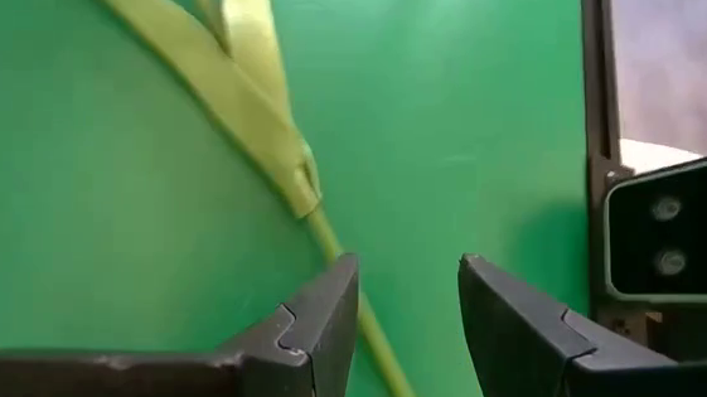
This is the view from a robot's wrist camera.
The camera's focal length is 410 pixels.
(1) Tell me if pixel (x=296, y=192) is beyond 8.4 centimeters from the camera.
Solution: yes
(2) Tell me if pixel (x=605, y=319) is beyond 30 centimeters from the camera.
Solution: no
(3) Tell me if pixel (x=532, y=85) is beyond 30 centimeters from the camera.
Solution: no
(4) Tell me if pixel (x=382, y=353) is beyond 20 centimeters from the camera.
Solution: no
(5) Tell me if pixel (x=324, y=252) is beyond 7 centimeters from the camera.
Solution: yes
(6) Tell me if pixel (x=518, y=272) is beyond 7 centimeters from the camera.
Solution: yes
